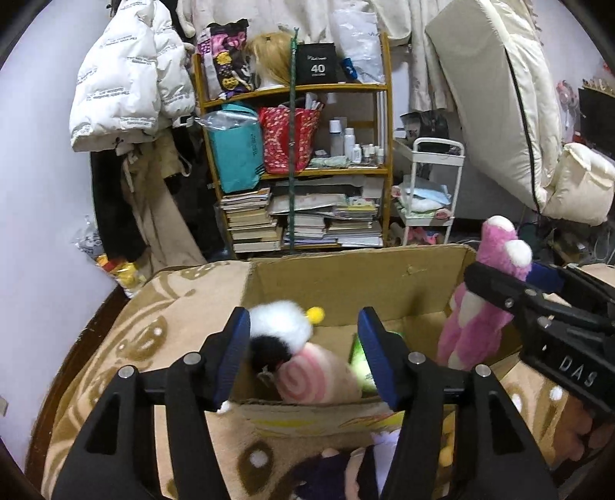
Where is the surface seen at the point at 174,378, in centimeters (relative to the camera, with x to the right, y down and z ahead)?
(-4.2, 4.1, 6.0)

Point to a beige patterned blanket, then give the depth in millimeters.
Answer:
(177,308), 329 millimeters

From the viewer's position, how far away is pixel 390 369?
72mm

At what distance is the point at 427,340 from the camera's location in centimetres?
24.9

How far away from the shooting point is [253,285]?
0.712 ft

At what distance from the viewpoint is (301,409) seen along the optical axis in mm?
116

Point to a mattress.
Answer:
[500, 96]

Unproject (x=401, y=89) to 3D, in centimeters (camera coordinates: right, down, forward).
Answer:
(45.0, -75.1, 84.5)

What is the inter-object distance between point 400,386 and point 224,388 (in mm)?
60

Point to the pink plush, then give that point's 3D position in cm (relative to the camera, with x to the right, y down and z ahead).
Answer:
(484, 308), at (10.9, 3.5, 11.0)

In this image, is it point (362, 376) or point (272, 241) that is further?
point (272, 241)

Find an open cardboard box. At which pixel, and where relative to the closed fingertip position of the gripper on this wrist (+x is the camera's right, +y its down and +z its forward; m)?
[346, 285], offset (0.046, 0.002, 0.119)

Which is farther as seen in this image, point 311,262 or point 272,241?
point 272,241

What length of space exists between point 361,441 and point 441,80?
1.154 m

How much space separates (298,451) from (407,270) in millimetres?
218

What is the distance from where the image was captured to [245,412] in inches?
4.87

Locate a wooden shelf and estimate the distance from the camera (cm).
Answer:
(346, 172), 83.7 cm

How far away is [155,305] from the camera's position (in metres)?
0.353

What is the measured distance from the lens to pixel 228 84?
0.666 metres

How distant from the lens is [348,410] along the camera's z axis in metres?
0.122

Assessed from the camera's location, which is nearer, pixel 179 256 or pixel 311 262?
pixel 311 262

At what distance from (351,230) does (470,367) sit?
0.906m

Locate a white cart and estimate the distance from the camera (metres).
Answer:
(431,192), 0.775 metres
